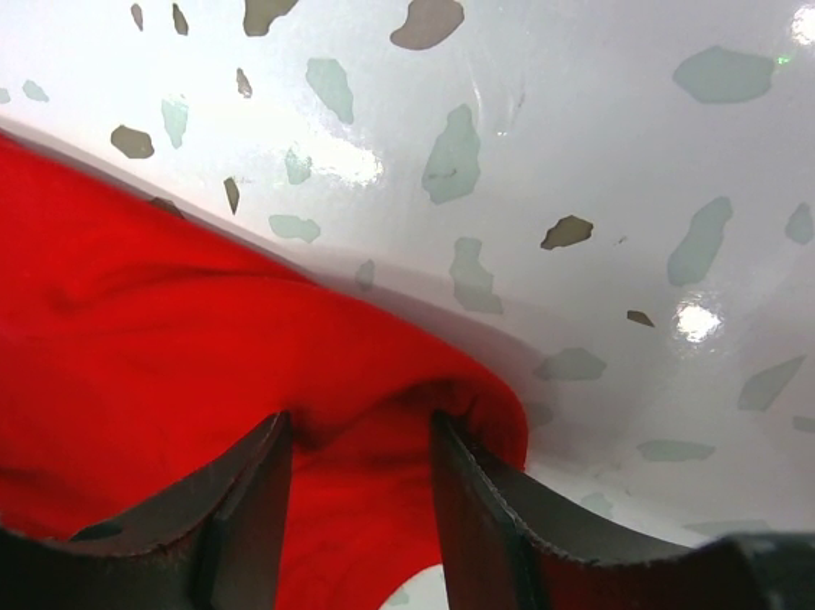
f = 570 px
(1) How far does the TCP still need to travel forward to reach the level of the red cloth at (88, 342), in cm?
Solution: 3.4 centimetres
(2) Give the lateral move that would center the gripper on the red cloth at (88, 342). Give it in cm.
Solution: 8.5 centimetres left
